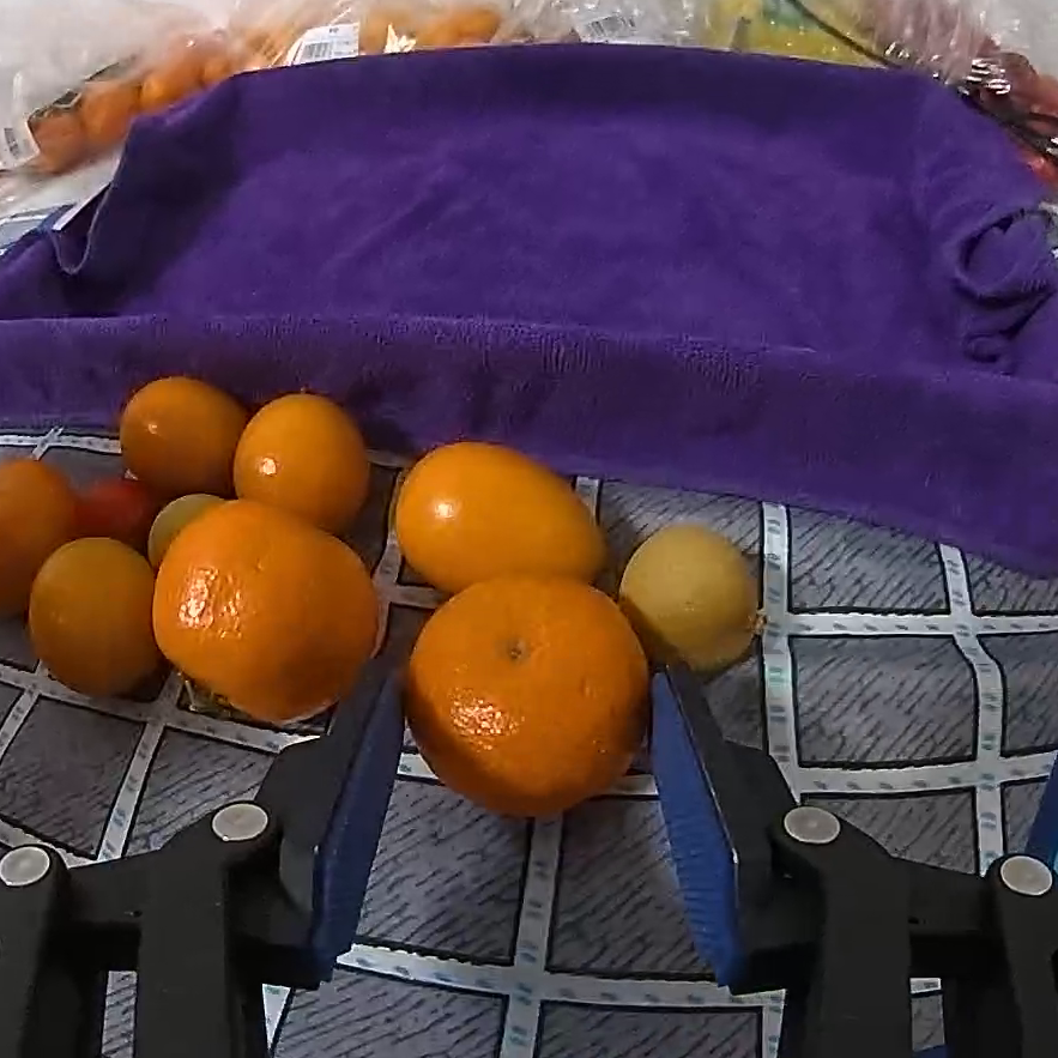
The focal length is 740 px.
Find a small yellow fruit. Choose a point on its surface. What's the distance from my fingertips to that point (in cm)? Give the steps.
Where the fingertips would meet: at (531, 701), depth ≈ 12.9 cm
Small yellow fruit: at (688, 592), depth ≈ 12.9 cm
Ahead = object depth - fingertip depth = 12.9 - 12.9 = 0.0 cm
Right of the fingertips ≈ 2.8 cm
Down from the fingertips ≈ -2.0 cm
Straight-line distance = sqrt(ahead^2 + right^2 + down^2) = sqrt(0.0^2 + 2.8^2 + (-2.0)^2) = 3.4 cm
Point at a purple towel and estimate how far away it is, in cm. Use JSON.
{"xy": [681, 267], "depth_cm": 21.5}
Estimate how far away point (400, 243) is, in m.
0.239
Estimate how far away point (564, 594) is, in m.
0.121
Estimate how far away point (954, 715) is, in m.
0.121
